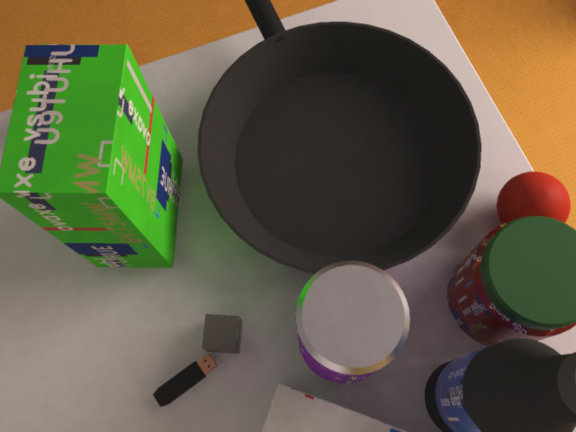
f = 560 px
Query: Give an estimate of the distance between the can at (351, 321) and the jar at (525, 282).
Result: 12.0 cm
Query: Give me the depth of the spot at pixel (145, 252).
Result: 44.1 cm
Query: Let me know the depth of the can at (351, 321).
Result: 35.8 cm
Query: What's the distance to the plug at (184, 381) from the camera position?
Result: 44.8 cm
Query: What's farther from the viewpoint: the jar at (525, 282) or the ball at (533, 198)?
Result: The ball
